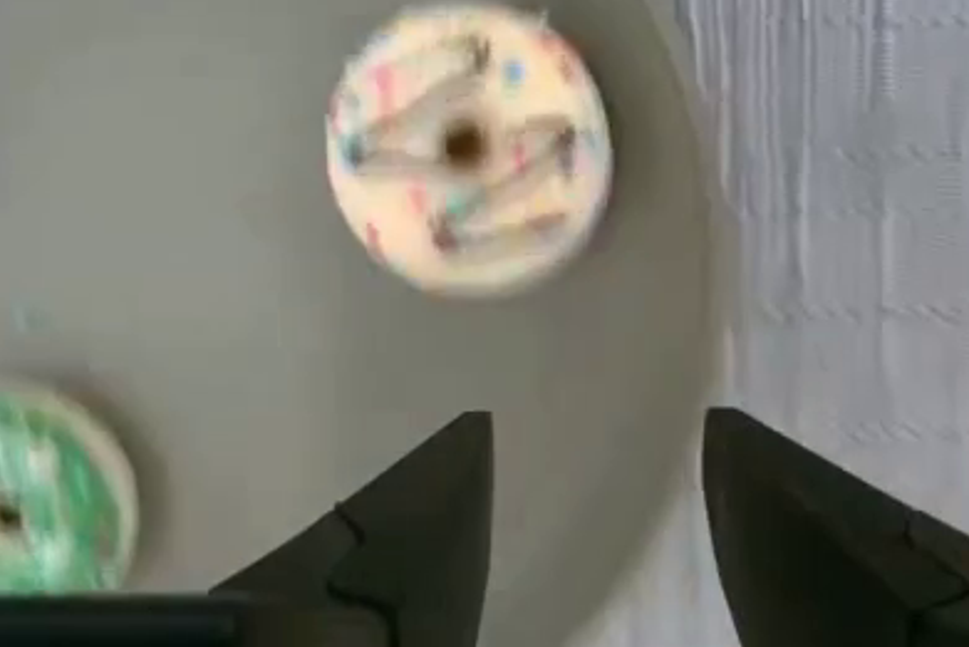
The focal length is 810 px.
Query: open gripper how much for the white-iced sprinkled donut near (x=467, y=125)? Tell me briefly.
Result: Approximately 4.9 cm.
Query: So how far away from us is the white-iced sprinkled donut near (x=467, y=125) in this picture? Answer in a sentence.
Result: It's 13.6 cm away.
